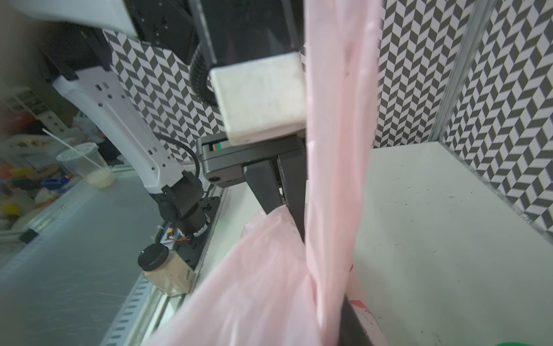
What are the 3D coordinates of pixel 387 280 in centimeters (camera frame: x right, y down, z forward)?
(16.6, 17.0, 35.6)

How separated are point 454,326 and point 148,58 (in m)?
0.878

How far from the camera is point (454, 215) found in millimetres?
449

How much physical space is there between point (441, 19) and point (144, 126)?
0.732 m

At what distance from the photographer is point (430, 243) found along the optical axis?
40.2cm

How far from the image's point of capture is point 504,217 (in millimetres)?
432

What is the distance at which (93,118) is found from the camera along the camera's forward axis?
293mm

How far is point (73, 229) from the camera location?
0.539 metres

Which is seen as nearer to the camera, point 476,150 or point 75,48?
point 75,48

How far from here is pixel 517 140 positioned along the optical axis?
1.455 feet

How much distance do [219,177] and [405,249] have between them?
405 millimetres

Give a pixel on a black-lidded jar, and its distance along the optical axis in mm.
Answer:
[167, 270], 332 mm

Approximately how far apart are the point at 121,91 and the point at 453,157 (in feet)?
2.726

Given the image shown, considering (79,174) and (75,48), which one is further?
(79,174)

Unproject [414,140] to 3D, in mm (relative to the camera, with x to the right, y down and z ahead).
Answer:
(430, -144, 704)

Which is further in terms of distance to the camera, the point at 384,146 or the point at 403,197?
the point at 384,146

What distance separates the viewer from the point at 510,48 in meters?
0.443

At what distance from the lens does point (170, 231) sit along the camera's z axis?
47.6 centimetres
